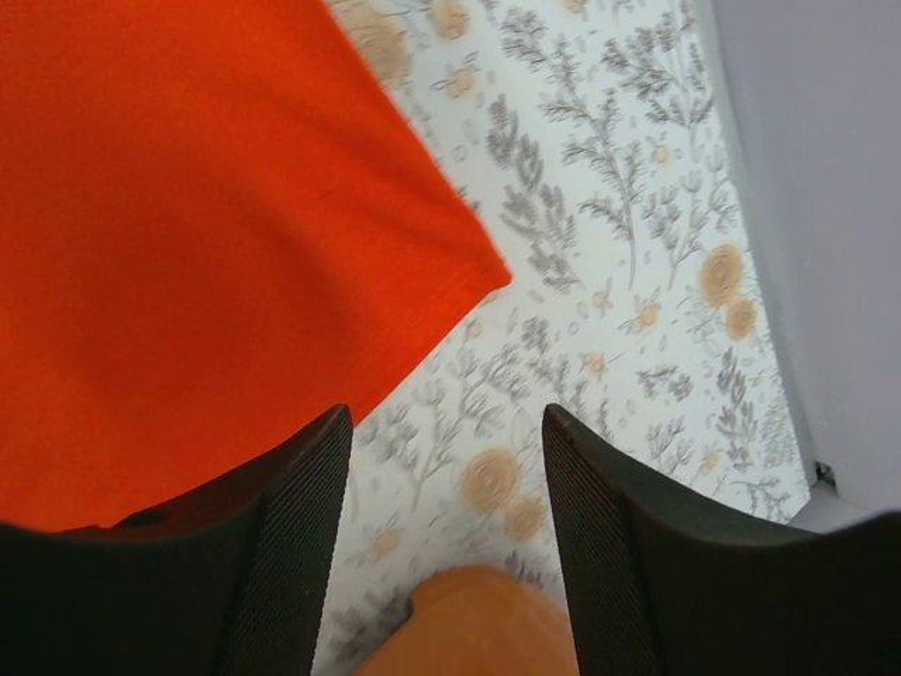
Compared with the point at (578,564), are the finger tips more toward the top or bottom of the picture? top
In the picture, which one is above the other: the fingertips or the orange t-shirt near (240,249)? the orange t-shirt near (240,249)
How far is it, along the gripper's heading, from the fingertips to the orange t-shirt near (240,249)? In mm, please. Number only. 89
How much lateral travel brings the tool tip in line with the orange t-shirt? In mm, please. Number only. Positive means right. -83
